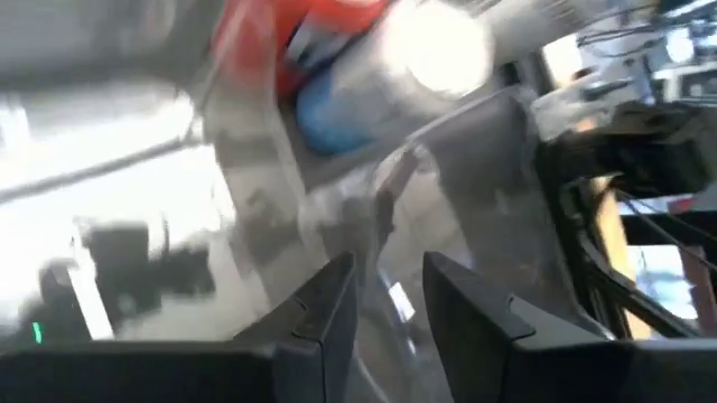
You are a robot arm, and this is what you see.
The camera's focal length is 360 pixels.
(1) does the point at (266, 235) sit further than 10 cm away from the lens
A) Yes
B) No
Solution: A) Yes
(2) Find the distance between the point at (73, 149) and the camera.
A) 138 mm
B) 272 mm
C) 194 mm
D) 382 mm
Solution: C) 194 mm
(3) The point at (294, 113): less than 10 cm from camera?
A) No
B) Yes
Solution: A) No
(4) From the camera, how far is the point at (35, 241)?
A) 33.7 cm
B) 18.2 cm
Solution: B) 18.2 cm
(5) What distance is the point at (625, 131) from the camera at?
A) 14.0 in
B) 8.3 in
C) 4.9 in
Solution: A) 14.0 in
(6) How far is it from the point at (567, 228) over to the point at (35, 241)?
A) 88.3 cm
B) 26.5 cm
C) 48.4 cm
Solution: C) 48.4 cm
